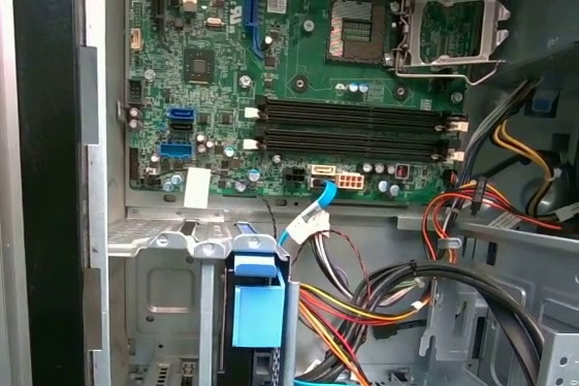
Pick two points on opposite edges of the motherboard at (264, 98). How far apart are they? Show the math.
Real span ~ 24.2 cm
Edges: (127, 96), (462, 102)
Span in the image = sqrt((462 - 127)**2 + (102 - 96)**2) = 335 px
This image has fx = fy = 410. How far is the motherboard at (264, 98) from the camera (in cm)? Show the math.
Distance = focal length * real span / span in the image = 410 * 24.2 / 335 = 29.6 cm
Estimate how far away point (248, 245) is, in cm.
16.2
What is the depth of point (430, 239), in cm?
32.1
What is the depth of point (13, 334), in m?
0.322
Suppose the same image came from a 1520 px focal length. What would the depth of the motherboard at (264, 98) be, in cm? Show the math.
Distance = focal length * real span / span in the image = 1520 * 24.2 / 335 = 109.8 cm
